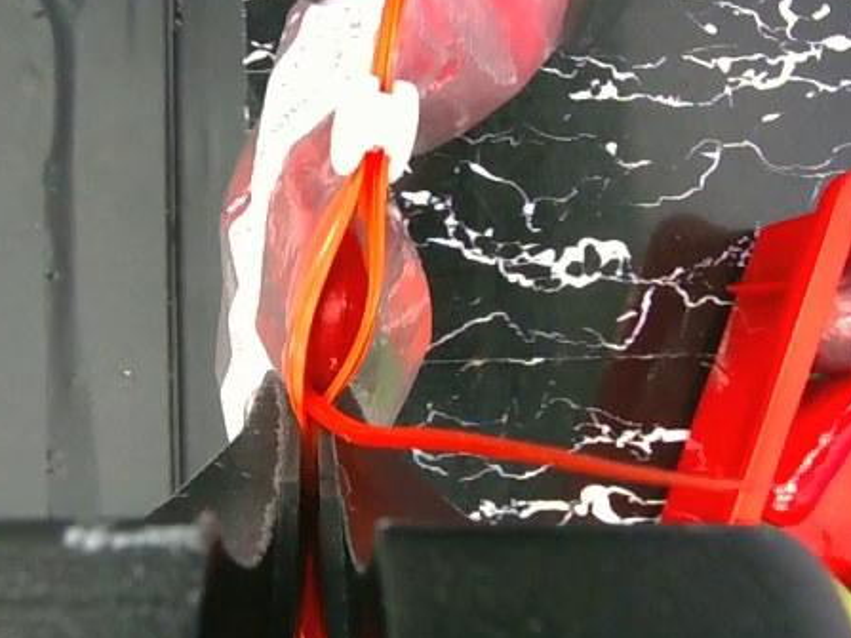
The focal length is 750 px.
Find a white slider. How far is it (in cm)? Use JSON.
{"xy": [376, 126], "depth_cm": 11.4}
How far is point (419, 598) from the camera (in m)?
0.032
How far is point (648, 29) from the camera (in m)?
0.406
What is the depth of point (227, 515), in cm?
7.9
